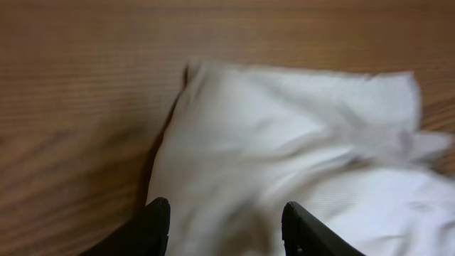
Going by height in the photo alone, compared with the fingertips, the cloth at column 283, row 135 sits higher.
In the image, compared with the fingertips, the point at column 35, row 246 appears lower.
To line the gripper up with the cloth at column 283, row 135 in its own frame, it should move 5 centimeters to the right and 2 centimeters down.
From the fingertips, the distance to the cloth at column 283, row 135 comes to 12 centimeters.
